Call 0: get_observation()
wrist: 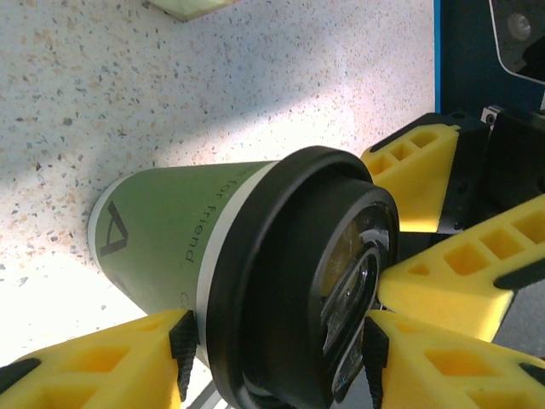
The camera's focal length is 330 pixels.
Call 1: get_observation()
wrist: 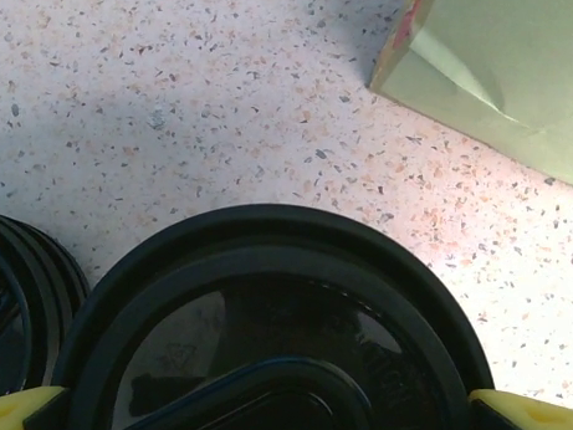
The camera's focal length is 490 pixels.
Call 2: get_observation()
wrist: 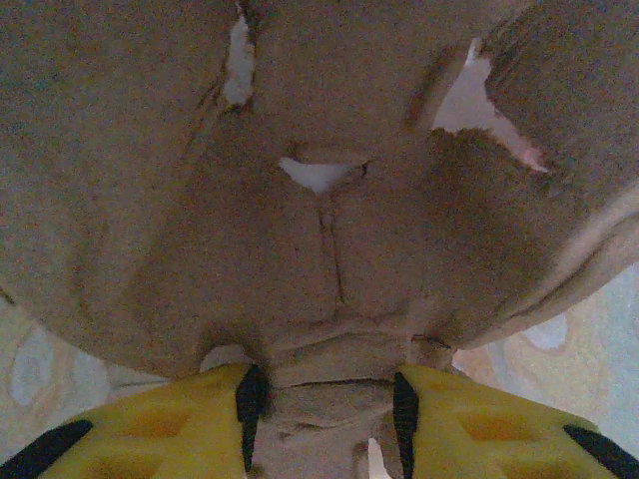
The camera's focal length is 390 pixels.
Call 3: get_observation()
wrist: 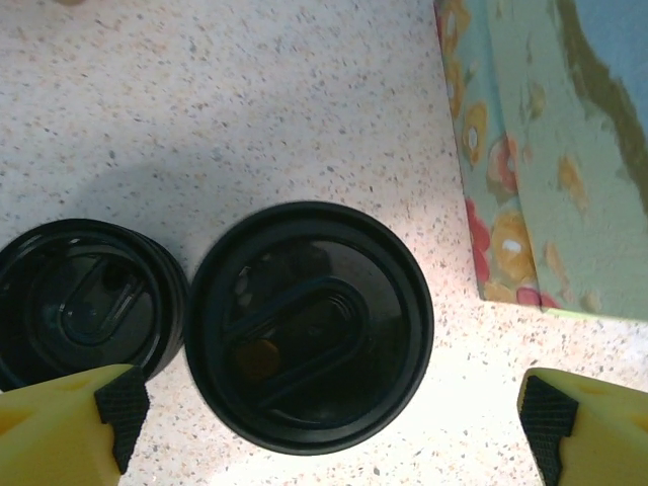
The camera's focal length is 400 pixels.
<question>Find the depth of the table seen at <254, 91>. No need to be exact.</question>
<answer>The estimated depth of the table seen at <254, 91> from the camera is 25cm.</answer>
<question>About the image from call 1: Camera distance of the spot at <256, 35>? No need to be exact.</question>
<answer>The depth at the spot at <256, 35> is 22cm.</answer>
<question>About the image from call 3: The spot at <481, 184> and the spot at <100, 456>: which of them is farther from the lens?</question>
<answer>Comparing how far the spot at <481, 184> and the spot at <100, 456> are from the camera, the farther is the spot at <481, 184>.</answer>
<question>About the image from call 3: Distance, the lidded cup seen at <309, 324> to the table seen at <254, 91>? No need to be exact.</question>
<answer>The table seen at <254, 91> lies at a distance from the lidded cup seen at <309, 324> of about 18cm.</answer>
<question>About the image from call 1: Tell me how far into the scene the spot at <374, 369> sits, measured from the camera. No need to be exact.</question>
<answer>The distance from the camera to the spot at <374, 369> is 8cm.</answer>
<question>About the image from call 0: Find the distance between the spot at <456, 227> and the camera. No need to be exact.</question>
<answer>The depth at the spot at <456, 227> is 18cm.</answer>
